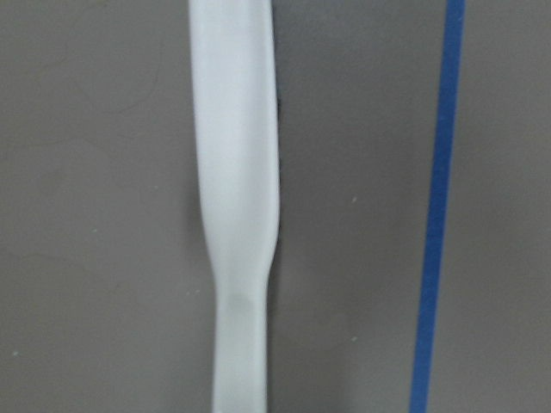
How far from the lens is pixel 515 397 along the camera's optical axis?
23.4 centimetres

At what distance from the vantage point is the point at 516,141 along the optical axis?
224 mm

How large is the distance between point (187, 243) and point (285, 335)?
0.083m

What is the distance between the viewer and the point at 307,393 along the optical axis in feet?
0.804

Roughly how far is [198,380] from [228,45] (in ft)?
0.652

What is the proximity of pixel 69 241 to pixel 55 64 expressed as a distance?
0.365 ft

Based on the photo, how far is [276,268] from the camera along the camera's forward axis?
0.242 m

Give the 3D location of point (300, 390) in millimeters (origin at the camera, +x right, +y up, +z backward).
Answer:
(15, -114, -245)

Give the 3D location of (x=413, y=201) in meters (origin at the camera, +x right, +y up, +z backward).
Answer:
(0.080, 0.002, -0.232)

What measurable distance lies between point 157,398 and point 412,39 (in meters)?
0.268

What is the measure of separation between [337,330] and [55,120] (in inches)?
8.59

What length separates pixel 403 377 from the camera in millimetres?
239

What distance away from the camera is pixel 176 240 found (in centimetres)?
24.7

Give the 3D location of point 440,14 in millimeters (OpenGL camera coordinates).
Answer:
(92, 108, -223)

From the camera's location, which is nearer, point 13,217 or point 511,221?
point 511,221

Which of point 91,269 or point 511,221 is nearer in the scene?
point 511,221

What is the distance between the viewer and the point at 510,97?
8.77 inches

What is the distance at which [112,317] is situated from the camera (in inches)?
10.01

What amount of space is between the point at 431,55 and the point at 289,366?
202mm

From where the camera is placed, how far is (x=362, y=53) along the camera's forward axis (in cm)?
22.9
